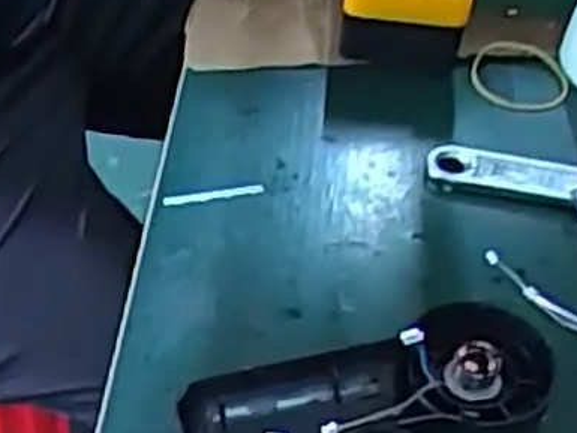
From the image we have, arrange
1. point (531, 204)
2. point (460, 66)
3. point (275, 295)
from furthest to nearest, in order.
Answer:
point (460, 66)
point (531, 204)
point (275, 295)

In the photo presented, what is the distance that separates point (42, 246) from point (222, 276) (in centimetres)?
25.5

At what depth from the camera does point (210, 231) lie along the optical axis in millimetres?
529

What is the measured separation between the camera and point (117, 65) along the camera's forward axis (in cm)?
92.7

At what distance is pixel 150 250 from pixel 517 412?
19.1 centimetres

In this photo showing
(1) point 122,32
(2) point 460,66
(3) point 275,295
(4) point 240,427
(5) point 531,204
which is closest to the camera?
(4) point 240,427

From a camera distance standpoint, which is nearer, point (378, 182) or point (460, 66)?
point (378, 182)

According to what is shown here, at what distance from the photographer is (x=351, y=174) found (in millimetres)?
560

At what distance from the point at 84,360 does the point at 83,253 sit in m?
0.073

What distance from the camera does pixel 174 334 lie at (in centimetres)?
47.1

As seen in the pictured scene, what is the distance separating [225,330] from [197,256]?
0.172 feet

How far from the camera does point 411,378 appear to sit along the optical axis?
0.434 metres

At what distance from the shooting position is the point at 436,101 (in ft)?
1.966

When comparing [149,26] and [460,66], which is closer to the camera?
[460,66]

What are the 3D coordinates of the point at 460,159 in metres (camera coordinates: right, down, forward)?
(0.088, -0.029, 0.558)

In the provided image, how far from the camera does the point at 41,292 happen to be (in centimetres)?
69.4

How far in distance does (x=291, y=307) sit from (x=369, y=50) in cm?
19.8

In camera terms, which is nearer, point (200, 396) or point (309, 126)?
point (200, 396)

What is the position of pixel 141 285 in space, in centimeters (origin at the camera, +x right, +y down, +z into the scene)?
(-6.8, 3.2, 49.1)

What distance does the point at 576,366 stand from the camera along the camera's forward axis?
0.483m

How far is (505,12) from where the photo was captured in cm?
66.8

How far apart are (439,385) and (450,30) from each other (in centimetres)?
24.5

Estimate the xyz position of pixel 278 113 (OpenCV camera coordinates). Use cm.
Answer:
(-0.6, -5.7, 59.5)
